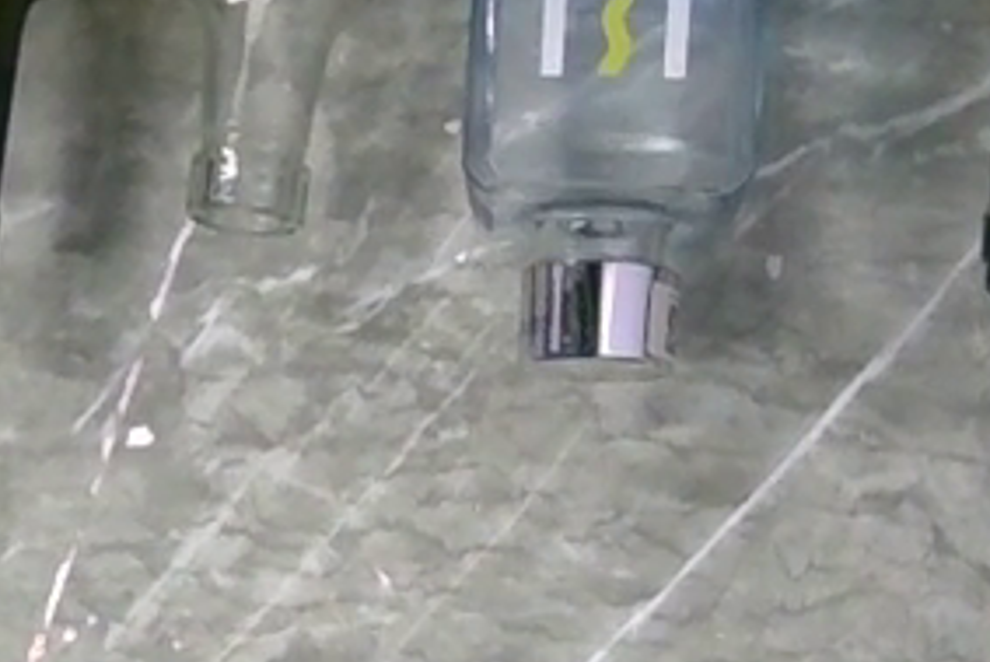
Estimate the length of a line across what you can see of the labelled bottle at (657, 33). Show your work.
Physical size ≈ 5.9 cm
Edge pixels: (473, 23), (763, 40)
Size in the image = √((763 - 473)² + (40 - 23)²) = 290 px
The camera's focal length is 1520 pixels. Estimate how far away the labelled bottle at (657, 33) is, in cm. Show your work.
Depth = focal length × physical size / size in the image = 1520 × 5.9 / 290 = 30.9 cm
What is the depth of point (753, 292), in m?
0.361
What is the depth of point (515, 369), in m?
0.385
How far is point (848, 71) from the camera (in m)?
0.356
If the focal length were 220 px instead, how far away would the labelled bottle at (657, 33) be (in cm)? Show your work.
Depth = focal length × physical size / size in the image = 220 × 5.9 / 290 = 4.5 cm
